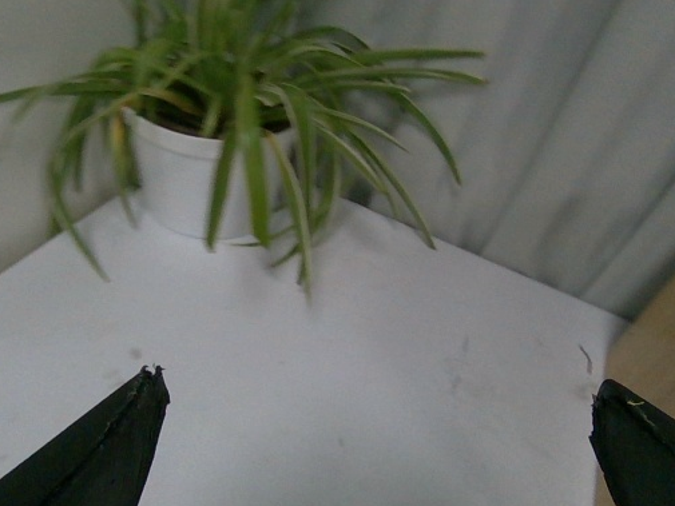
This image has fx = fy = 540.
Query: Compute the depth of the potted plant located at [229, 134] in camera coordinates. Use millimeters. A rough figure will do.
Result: 407
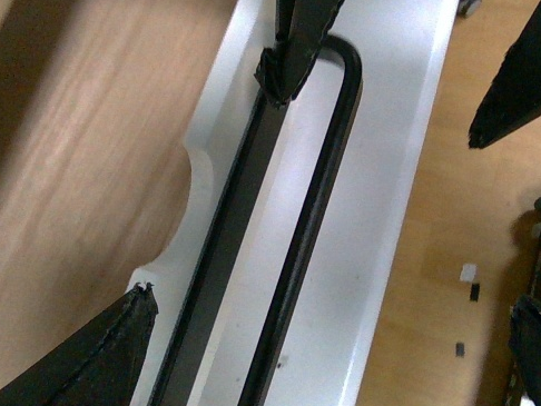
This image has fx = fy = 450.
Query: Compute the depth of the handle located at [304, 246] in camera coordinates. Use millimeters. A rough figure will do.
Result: 155
